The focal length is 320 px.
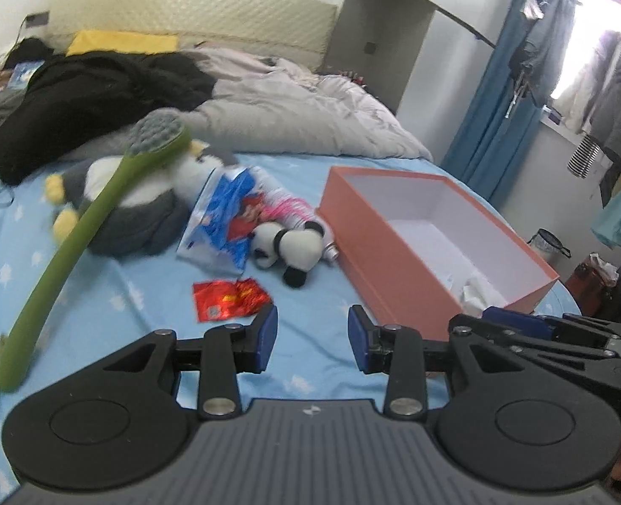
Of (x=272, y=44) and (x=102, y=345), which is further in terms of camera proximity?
(x=272, y=44)

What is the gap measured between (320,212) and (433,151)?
2207mm

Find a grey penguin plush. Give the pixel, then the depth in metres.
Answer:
(145, 210), 0.380 metres

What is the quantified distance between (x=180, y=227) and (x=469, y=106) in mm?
2537

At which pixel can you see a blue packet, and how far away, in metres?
(221, 223), 0.410 metres

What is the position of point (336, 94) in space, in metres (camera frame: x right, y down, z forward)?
(0.112, -0.678, 1.246)

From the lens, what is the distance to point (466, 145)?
2.299 m

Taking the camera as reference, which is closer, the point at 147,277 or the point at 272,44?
the point at 147,277

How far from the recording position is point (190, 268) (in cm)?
41.8

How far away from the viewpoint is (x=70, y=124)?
17.27 inches

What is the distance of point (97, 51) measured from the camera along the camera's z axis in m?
0.497

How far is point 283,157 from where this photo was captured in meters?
0.755

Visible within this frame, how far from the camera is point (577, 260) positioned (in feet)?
5.621

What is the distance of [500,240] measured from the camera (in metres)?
0.542

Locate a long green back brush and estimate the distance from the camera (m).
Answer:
(86, 227), 0.306 m

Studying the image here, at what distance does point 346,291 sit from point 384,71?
2.061 metres

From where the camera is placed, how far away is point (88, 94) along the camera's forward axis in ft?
1.448

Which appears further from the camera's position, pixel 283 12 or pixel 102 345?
pixel 283 12

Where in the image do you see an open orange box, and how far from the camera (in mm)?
(403, 265), 384 mm

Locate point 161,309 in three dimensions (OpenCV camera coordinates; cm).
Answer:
(-18.0, 7.0, 35.1)

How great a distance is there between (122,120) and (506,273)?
83.4 centimetres

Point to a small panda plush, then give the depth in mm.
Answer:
[289,248], 428 mm

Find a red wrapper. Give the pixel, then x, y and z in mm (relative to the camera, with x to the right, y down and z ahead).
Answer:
(230, 299), at (-102, 60, 393)
